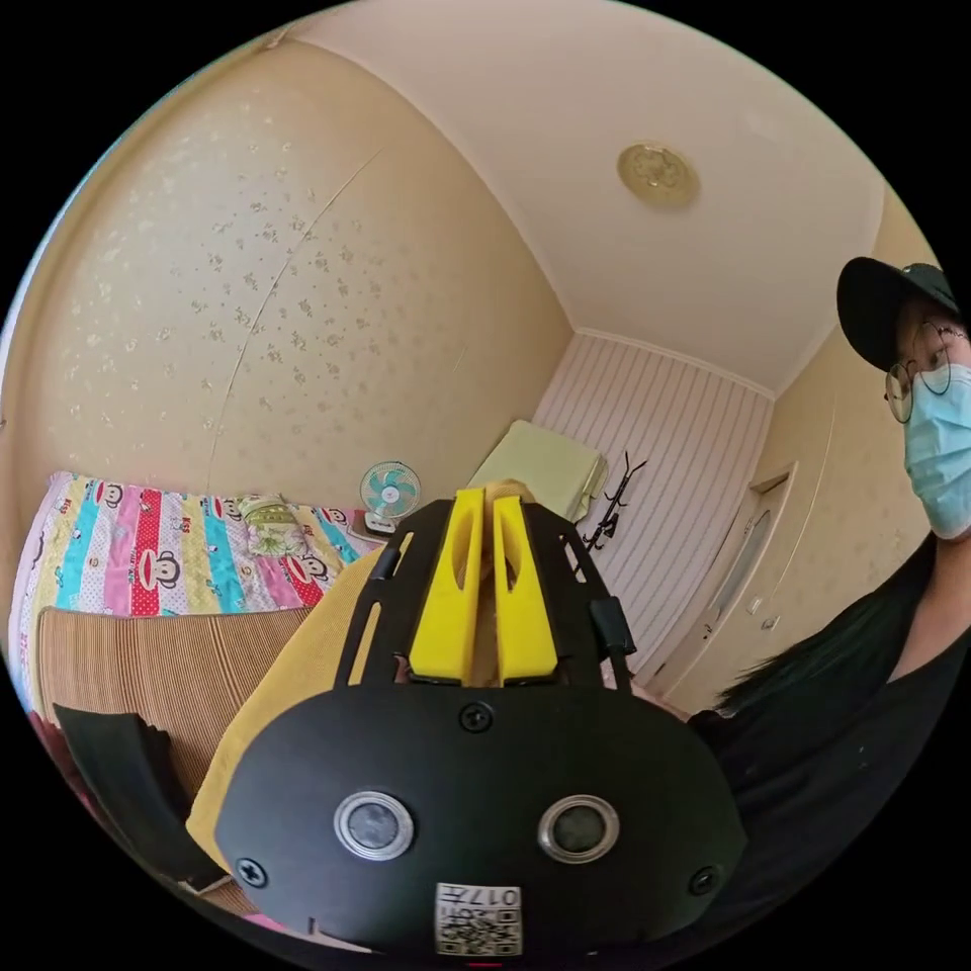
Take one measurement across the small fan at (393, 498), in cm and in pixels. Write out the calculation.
True size ≈ 34.5 cm
Endpoints: (361, 498), (418, 498)
Size in the image = 418 - 361 = 57 px
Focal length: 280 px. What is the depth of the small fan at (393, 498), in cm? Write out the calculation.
Depth = focal length * true size / size in the image = 280 * 34.5 / 57 = 169.5 cm
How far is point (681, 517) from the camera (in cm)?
214.7
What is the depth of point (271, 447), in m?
1.213
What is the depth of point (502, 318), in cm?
195.5
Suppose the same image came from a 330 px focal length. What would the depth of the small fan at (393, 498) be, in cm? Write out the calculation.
Depth = focal length * true size / size in the image = 330 * 34.5 / 57 = 199.7 cm
